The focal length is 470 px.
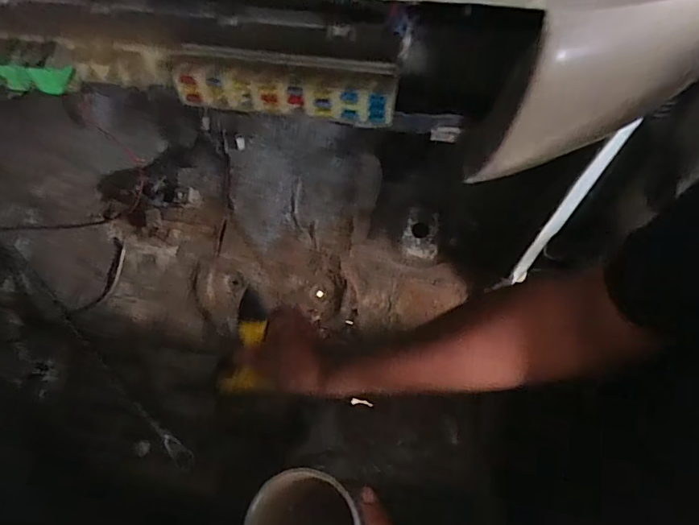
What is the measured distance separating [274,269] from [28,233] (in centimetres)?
40.1

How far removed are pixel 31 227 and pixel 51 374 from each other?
26.5cm

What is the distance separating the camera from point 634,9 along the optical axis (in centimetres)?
18.8

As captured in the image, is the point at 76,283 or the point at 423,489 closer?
the point at 423,489

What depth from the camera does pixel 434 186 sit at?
683mm

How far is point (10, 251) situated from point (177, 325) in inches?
11.99

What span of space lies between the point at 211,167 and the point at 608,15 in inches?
26.33

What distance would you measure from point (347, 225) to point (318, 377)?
0.295 metres

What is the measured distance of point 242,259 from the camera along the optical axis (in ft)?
2.458

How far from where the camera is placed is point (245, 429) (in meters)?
0.633

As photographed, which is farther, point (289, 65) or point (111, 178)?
point (111, 178)

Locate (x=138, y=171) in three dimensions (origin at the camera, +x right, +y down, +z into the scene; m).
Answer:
(-0.344, -0.149, 0.772)

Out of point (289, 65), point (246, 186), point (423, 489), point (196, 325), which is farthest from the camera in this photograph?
point (246, 186)

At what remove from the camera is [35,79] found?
30.6 cm

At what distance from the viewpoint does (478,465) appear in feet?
1.935

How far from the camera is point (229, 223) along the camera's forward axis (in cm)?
76.6

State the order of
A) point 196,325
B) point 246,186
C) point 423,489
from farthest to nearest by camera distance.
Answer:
point 246,186 > point 196,325 > point 423,489

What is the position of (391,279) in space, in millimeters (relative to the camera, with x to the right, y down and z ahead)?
(65, 25, 724)

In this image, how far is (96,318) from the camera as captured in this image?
0.682 meters

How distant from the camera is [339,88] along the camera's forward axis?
28.3 cm

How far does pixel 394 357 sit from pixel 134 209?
50.7 centimetres

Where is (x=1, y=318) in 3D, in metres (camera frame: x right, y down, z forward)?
(-0.508, 0.082, 0.689)

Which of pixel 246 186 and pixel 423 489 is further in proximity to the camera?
pixel 246 186
